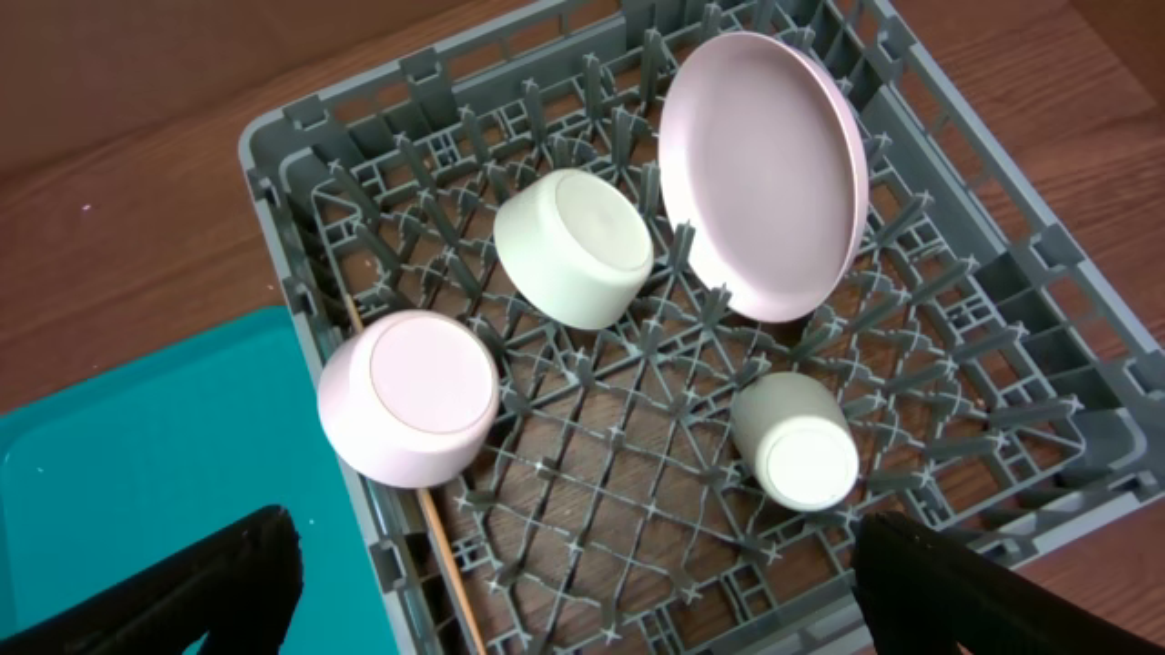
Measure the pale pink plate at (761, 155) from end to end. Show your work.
Real size ≈ 17.7 cm
Endpoints: (763, 35), (763, 321)
Size in pixels = 321 - 35 = 286 px
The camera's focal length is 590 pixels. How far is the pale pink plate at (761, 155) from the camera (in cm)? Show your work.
Distance = focal length × real size / size in pixels = 590 × 17.7 / 286 = 36.5 cm
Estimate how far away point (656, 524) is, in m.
0.433
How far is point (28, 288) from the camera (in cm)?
53.1
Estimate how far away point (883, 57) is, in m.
0.457
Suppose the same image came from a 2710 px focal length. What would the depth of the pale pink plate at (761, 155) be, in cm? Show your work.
Distance = focal length × real size / size in pixels = 2710 × 17.7 / 286 = 167.7 cm
